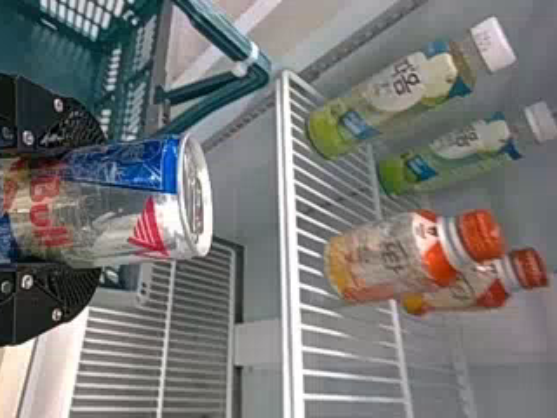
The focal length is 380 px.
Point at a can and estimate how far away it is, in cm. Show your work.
Location: (105, 206)
Edge pixels: (54, 159), (64, 261)
Size in pixels = √((64 − 54)² + (261 − 159)²) = 102 px
Actual size ≈ 4.2 cm
Depth = focal length × actual size / size in pixels = 380 × 4.2 / 102 = 15.6 cm
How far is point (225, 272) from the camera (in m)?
0.906
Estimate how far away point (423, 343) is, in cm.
51.1
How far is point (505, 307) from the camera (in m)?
0.468
